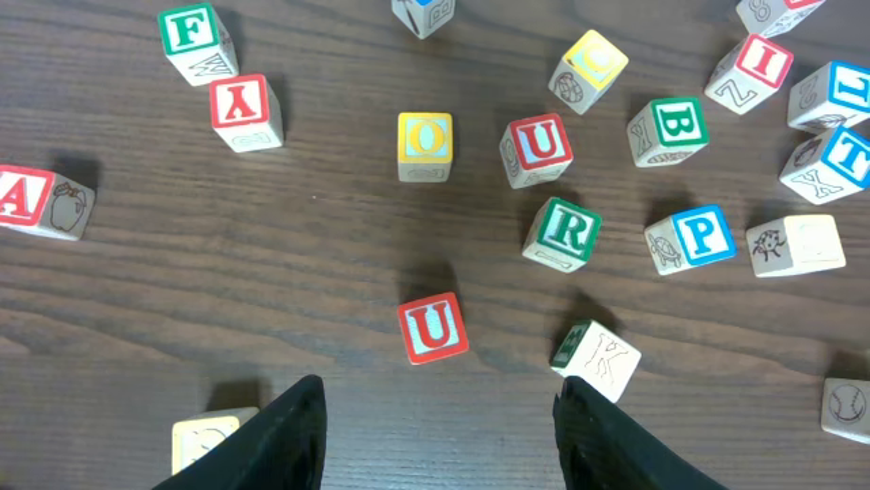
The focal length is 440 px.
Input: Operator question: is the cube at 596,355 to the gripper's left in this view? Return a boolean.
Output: false
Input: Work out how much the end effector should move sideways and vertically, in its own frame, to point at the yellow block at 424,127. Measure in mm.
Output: Left: 7 mm and up: 24 mm.
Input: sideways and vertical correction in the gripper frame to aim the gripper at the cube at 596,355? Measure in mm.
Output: Right: 79 mm and down: 74 mm.
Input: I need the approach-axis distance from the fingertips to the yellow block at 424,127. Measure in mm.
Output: About 172 mm.
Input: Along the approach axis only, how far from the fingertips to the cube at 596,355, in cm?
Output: Approximately 10.2 cm.
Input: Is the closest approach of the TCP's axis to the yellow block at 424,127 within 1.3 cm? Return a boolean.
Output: false
